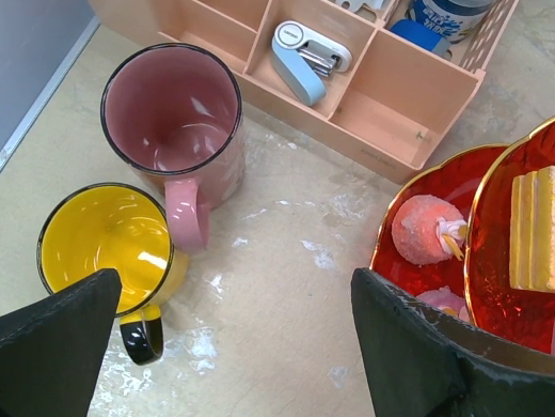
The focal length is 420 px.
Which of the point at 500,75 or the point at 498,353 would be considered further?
the point at 500,75

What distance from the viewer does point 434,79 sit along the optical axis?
12.70 inches

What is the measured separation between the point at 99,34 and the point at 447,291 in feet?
1.268

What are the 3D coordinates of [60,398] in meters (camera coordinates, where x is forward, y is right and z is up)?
(0.100, -0.054, -0.047)

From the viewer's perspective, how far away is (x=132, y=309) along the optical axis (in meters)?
0.257

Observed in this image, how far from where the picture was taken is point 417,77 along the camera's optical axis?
33.0 centimetres

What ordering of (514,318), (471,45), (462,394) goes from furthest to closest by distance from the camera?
(471,45), (514,318), (462,394)

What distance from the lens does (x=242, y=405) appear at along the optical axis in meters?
0.324

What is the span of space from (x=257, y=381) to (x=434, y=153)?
0.252 metres

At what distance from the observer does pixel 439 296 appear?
1.071 feet

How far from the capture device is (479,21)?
1.252ft

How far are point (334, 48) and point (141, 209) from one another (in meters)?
0.200

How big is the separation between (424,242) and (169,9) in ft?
0.901

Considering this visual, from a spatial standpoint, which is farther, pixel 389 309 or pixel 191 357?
pixel 191 357

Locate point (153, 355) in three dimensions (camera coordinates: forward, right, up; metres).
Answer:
(0.262, -0.080, -0.094)

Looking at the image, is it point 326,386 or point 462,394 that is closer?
point 462,394

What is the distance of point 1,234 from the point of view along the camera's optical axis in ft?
1.117

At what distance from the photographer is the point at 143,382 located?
1.060 ft

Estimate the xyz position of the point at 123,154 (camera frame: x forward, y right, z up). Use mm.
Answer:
(243, -92, 32)

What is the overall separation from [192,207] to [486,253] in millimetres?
165

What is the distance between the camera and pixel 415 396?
0.093 m

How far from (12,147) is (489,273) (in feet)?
1.315

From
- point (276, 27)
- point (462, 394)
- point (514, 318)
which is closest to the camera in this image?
point (462, 394)
